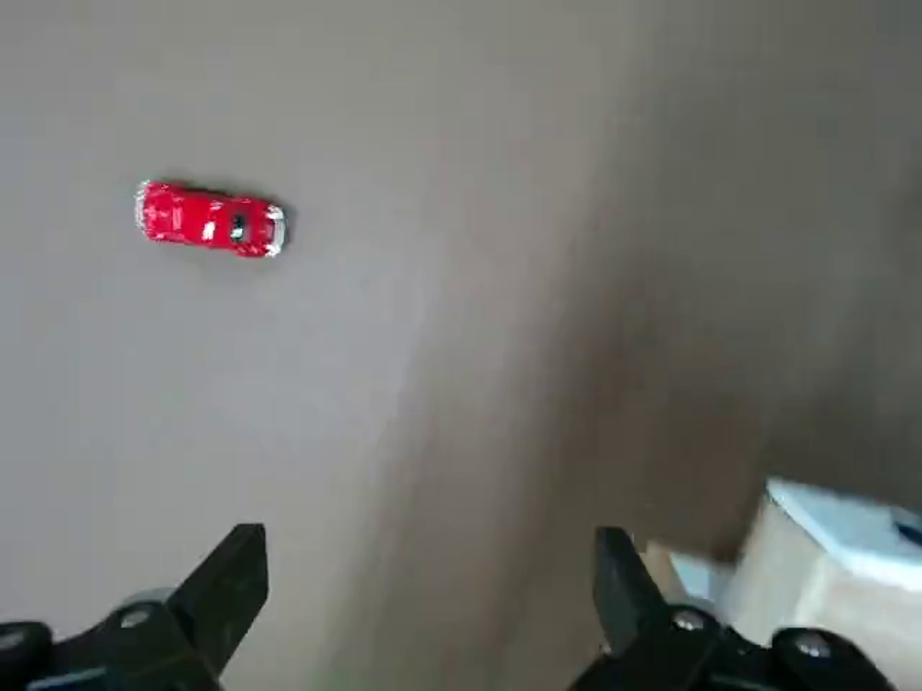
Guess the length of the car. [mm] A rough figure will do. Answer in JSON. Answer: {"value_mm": 119}
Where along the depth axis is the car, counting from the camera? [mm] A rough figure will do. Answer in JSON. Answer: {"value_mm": 400}
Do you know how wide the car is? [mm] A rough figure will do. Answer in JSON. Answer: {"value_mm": 41}
